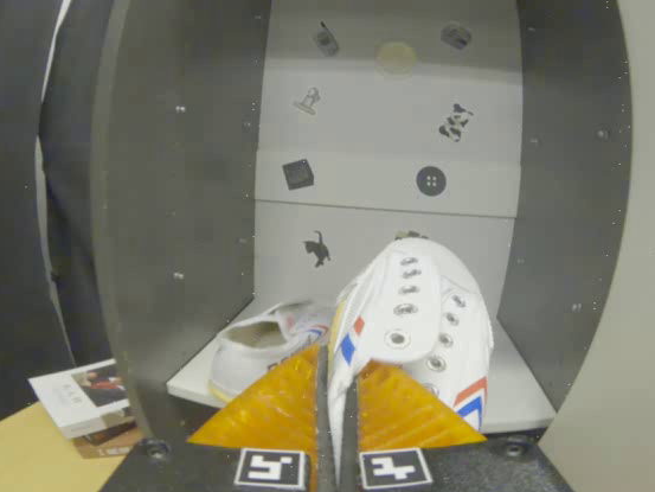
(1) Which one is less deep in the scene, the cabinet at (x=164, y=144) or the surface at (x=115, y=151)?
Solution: The surface at (x=115, y=151)
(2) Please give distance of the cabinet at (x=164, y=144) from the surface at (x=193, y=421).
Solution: Approx. 32.5cm
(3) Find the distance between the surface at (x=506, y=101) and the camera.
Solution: Approx. 42.0cm
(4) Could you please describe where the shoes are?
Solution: In a box-like shelf unit with dark sides
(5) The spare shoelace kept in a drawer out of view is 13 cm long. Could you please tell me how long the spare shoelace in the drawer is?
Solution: 13 cm
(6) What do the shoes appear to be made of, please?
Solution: Fabric, probably canvas
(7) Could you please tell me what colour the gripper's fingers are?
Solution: Orange-yellow
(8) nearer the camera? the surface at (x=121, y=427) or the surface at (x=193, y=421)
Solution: The surface at (x=193, y=421)
